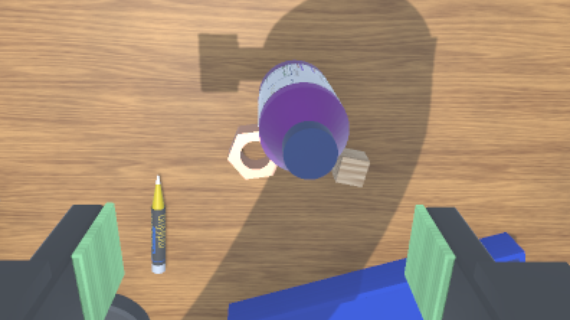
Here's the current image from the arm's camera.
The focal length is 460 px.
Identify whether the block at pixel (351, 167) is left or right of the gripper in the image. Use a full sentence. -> In the photo, the block at pixel (351, 167) is found to the right of the gripper.
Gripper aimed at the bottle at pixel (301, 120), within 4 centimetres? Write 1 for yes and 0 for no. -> 1
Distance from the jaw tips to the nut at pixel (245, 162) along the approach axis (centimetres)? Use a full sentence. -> In the gripper's forward direction, the gap from the tips to the nut at pixel (245, 162) measures 22.9 centimetres.
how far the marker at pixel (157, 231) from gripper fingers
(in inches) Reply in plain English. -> Straight-line range from the fingertips to the marker at pixel (157, 231): 11.2 inches.
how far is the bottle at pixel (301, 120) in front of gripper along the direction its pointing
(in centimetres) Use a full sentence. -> The forward offset of the bottle at pixel (301, 120) from the gripper's fingertips along the tool axis is 13.6 centimetres.
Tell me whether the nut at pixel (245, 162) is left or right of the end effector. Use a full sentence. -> Measured against the claw, the nut at pixel (245, 162) lies left.
